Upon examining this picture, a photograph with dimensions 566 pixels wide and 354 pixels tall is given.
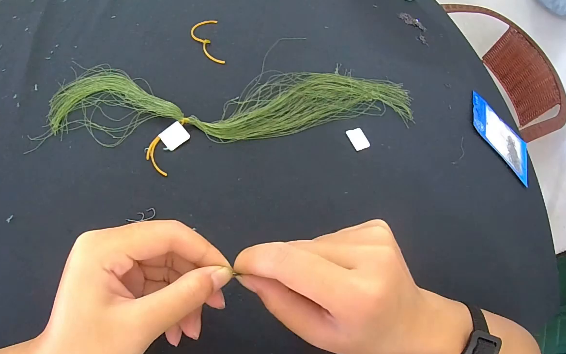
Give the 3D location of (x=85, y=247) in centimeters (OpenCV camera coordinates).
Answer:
(-8.3, 2.8, 10.3)

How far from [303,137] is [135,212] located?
0.150 metres

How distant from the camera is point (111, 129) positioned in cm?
21.5

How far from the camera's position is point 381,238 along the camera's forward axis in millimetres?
135

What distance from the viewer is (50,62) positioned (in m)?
0.232

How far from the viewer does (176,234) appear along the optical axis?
12.9 centimetres

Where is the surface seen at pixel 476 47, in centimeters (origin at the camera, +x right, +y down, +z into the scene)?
(78.6, -53.2, 91.6)

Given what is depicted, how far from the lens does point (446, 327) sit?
0.154 m

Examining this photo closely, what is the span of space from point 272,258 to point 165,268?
0.061 m

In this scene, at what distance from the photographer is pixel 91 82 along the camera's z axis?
23.0 centimetres

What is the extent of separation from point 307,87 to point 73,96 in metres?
0.222

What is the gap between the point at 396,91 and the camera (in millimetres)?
315

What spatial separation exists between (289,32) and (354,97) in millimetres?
111

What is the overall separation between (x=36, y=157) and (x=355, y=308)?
0.258 metres

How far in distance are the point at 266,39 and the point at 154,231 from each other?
260 millimetres

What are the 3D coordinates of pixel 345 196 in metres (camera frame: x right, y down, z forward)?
(0.052, 0.015, 0.243)

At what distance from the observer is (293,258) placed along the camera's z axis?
12.2cm

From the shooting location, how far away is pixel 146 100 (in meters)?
0.230
